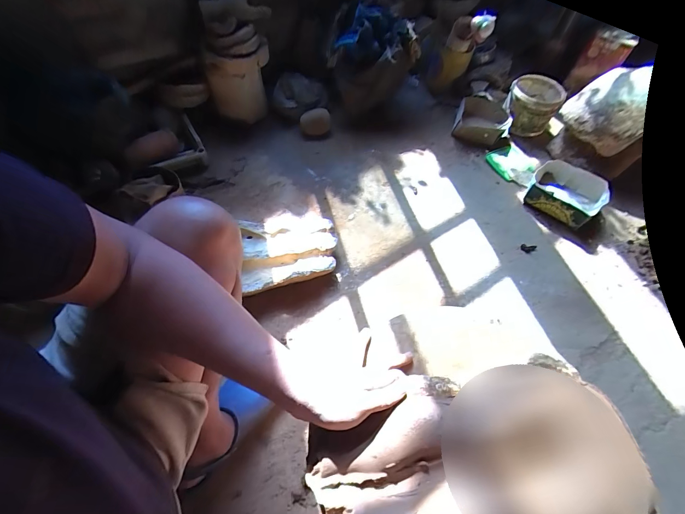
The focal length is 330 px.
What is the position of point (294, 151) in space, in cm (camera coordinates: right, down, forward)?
(-17.0, -37.1, 115.3)

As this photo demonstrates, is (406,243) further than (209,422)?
Yes

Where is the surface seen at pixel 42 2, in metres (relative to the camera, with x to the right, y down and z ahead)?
(-0.703, -0.596, 0.771)

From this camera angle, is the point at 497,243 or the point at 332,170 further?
the point at 332,170

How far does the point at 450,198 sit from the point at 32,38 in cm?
113.6

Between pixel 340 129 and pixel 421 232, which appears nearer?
pixel 421 232

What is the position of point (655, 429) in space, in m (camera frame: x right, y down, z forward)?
(0.666, 0.368, 0.701)

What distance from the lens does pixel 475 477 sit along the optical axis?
359 millimetres

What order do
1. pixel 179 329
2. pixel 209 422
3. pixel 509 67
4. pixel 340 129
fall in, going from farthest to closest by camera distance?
pixel 509 67 → pixel 340 129 → pixel 209 422 → pixel 179 329

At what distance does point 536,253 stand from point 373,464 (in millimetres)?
790

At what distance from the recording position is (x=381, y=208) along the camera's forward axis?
100.9cm

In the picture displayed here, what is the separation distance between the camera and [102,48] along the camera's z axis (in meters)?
0.96

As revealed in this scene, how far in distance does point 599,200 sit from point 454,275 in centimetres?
55.9

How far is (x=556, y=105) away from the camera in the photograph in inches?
43.55

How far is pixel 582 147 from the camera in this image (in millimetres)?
1031

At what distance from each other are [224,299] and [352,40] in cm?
104.9

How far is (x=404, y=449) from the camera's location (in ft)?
1.21

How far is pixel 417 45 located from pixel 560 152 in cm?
58.9

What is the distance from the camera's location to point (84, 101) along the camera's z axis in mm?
828

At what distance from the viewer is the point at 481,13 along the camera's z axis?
3.415ft

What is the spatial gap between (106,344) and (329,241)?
0.57 m

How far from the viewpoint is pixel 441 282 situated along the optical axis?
2.861ft

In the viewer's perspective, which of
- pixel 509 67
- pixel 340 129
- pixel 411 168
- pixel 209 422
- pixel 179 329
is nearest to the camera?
pixel 179 329
